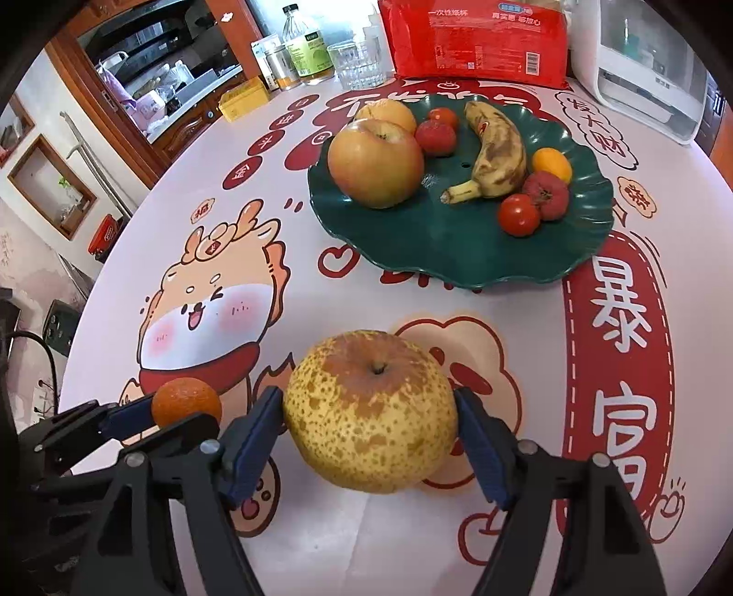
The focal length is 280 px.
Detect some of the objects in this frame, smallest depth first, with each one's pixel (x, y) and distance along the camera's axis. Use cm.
1. apple: [369, 411], 8.2 cm
2. apple: [548, 192], 13.5 cm
3. red cherry tomato: [517, 215], 14.2 cm
4. brown spotted banana: [500, 168], 14.9 cm
5. apple: [377, 163], 15.0 cm
6. dark green plate: [464, 245], 16.0 cm
7. apple: [394, 111], 17.9 cm
8. red cherry tomato: [444, 115], 20.1 cm
9. yellow box: [237, 102], 39.4 cm

